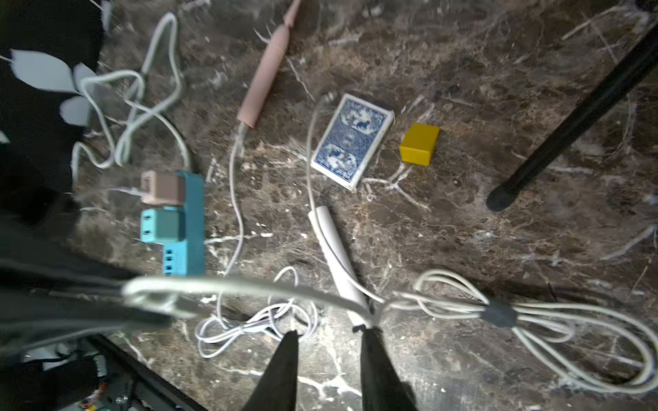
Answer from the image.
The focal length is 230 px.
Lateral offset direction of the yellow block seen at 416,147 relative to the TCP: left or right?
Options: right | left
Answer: right
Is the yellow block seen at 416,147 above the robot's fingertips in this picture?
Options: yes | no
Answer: yes
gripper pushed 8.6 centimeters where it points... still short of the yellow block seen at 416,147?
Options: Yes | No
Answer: Yes
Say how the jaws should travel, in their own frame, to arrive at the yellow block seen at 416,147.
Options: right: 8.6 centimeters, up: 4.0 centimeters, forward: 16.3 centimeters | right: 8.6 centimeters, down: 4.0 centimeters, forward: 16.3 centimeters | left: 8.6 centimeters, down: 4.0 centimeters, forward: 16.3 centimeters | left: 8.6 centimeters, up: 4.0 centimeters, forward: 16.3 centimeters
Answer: right: 8.6 centimeters, up: 4.0 centimeters, forward: 16.3 centimeters
